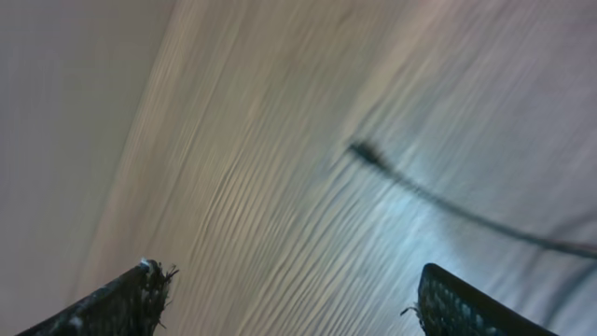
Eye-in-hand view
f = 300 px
Estimate the camera's range to the spot at pixel [171, 204].
0.434 m
i need the depth for the spot at pixel [137, 150]
0.496 m
What is the distance between the spot at pixel [501, 91] and the spot at pixel [137, 150], measured point to point?
0.496 m
What's the 3D distance the spot at pixel [113, 169] to the spot at pixel [171, 204]?
0.184 m
What is the depth value of the spot at pixel [422, 53]?
0.254 m
How far is it from the spot at pixel [434, 157] over to the spot at pixel [333, 48]?
0.146 m
distance from camera to the spot at pixel [434, 157]?
0.243 m
